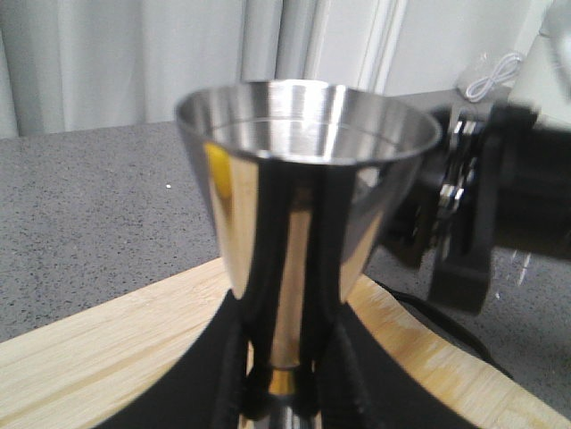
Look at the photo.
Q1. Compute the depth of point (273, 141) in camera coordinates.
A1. 10.3cm.

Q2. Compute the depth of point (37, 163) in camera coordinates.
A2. 44.9cm.

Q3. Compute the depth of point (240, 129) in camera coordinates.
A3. 9.9cm.

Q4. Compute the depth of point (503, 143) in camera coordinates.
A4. 19.8cm.

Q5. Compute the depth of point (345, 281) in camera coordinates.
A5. 8.2cm.

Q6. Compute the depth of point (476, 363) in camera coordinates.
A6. 28.1cm.

